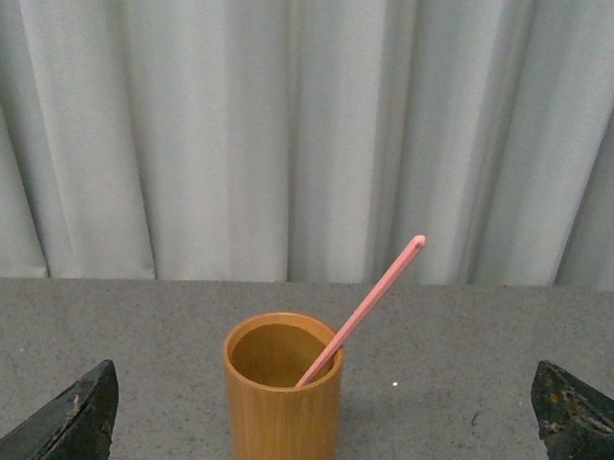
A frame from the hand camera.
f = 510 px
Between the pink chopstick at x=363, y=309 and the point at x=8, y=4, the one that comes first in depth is the pink chopstick at x=363, y=309.
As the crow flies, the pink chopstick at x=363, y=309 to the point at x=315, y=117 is 31.9 cm.
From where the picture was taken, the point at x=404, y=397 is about 47.7 cm away.
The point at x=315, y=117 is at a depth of 58.6 cm.
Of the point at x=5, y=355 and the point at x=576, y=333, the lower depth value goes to the point at x=5, y=355.
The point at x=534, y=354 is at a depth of 54.3 cm.
